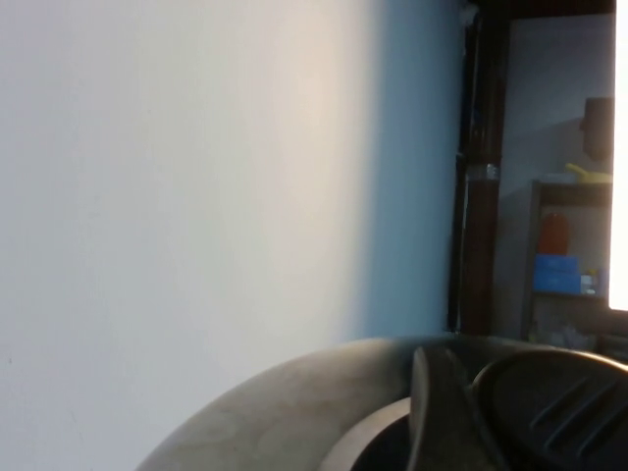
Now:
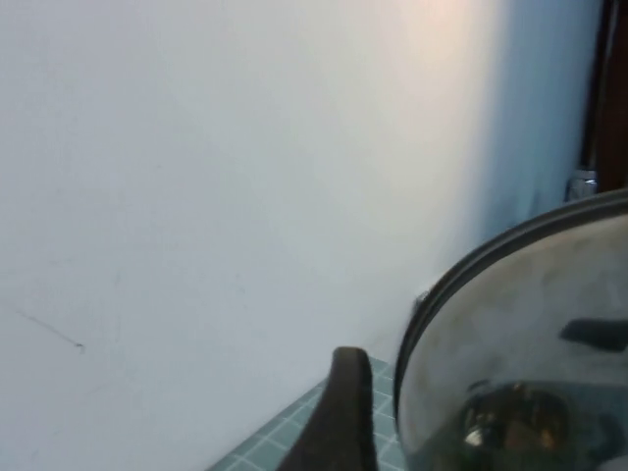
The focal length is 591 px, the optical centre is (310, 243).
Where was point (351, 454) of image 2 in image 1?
on the gripper
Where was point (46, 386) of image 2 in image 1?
out of view
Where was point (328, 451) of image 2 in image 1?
on the gripper
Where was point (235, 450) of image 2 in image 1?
out of view
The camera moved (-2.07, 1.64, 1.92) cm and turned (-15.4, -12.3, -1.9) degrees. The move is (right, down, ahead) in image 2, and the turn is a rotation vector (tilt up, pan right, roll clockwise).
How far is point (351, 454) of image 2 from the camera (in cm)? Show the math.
Match in image 1: it moves with the camera, so can't triangulate
Depth by eye ≈ 7.6 cm
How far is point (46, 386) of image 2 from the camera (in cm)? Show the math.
Match in image 1: out of view, so can't triangulate
Depth by eye ≈ 44.4 cm
